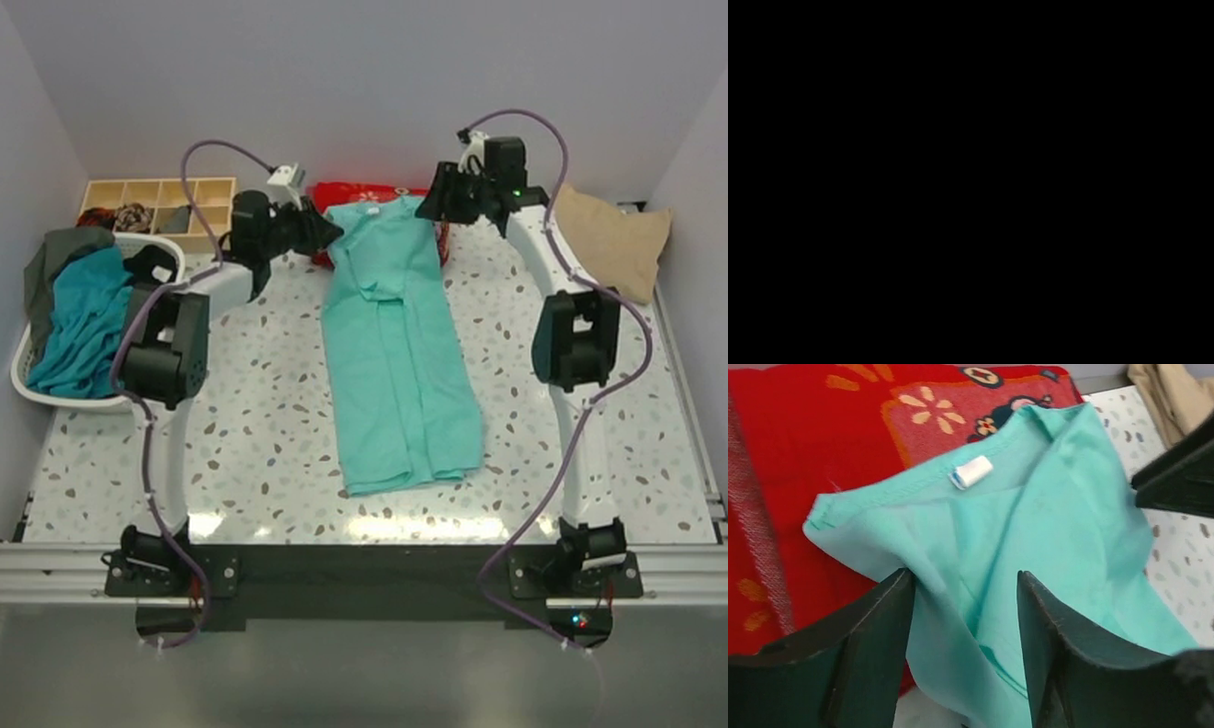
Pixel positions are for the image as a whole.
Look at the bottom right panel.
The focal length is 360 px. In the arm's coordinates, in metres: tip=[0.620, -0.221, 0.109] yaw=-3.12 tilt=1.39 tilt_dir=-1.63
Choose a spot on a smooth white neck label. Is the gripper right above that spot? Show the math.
Smooth white neck label: pixel (972, 473)
Where the gripper would land: (953, 587)
Gap right in the picture ~ 0.013 m
Gap up in the picture ~ 0.078 m
Picture right, in the arm's axes = (cos(yaw), sin(yaw)) = (cos(-3.12), sin(-3.12)) = (-1.000, -0.022)
Picture up, in the arm's axes = (-sin(yaw), cos(yaw)) = (0.022, -1.000)
Move = gap right * picture right + gap up * picture up = 0.013 * (-1.000, -0.022) + 0.078 * (0.022, -1.000) = (-0.011, -0.078) m
New position = tip + move = (0.620, -0.221) + (-0.011, -0.078) = (0.609, -0.299) m
Length of the move = sqrt((-0.011)**2 + (-0.078)**2) = 0.079 m
Lined up (within 0.02 m)? 0.079 >= 0.02, so no
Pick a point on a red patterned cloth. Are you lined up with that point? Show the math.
Red patterned cloth: pixel (787, 461)
Where the gripper would land: (953, 587)
Gap right in the picture ~ -0.084 m
Gap up in the picture ~ 0.061 m
Picture right, in the arm's axes = (cos(yaw), sin(yaw)) = (cos(-3.12), sin(-3.12)) = (-1.000, -0.022)
Picture up, in the arm's axes = (-sin(yaw), cos(yaw)) = (0.022, -1.000)
Move = gap right * picture right + gap up * picture up = -0.084 * (-1.000, -0.022) + 0.061 * (0.022, -1.000) = (0.085, -0.059) m
New position = tip + move = (0.620, -0.221) + (0.085, -0.059) = (0.705, -0.280) m
Length of the move = sqrt(0.085**2 + (-0.059)**2) = 0.103 m
Lined up (within 0.02 m)? 0.103 >= 0.02, so no
